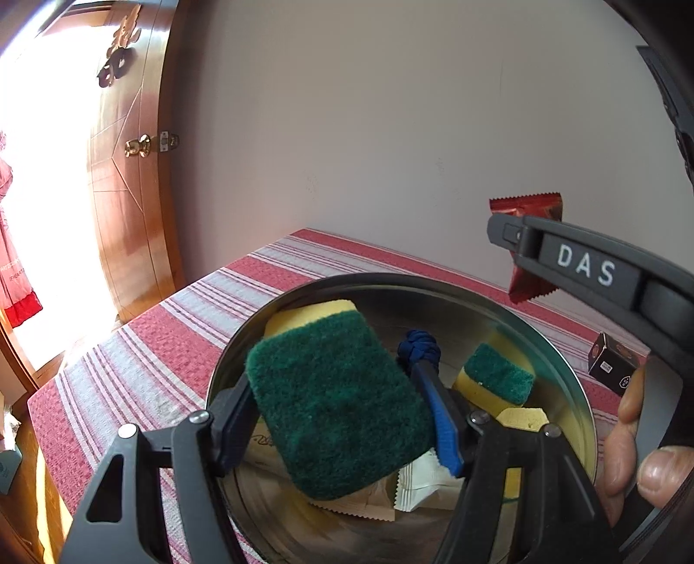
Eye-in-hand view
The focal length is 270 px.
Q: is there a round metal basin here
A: yes
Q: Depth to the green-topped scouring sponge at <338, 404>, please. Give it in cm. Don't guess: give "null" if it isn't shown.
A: 8.4
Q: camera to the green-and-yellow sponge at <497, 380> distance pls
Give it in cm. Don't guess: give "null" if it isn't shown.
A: 17.6
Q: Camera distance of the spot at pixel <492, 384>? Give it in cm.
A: 17.3
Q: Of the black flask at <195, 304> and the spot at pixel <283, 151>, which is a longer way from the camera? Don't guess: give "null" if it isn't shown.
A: null
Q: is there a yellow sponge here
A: yes
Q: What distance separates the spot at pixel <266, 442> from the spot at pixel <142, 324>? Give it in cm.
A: 21.6
